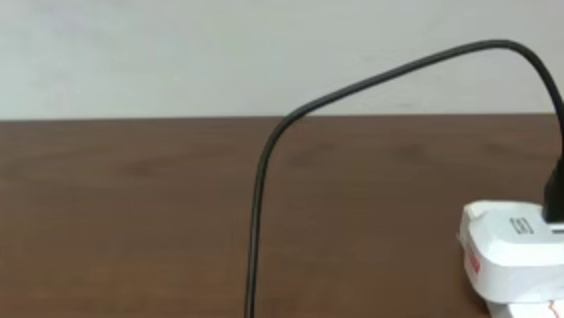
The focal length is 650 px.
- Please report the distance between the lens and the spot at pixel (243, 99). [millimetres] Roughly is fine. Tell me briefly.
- Around 614 mm.
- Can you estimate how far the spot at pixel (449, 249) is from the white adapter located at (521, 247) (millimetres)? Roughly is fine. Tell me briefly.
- Roughly 87 mm in a straight line.
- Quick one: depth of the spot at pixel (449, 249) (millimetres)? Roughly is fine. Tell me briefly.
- 412 mm, roughly.
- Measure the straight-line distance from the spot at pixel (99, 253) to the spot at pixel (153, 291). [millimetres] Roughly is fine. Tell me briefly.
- Roughly 60 mm.
